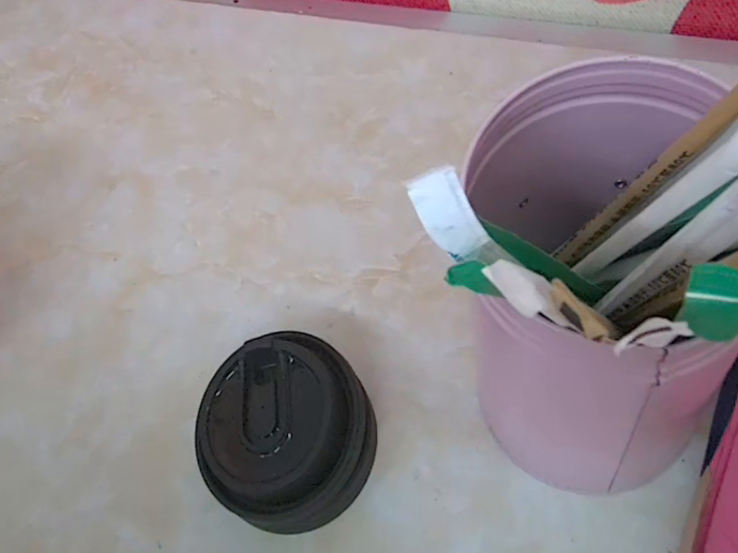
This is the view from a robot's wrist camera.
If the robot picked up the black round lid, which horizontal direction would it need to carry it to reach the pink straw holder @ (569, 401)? right
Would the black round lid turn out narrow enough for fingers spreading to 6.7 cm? no
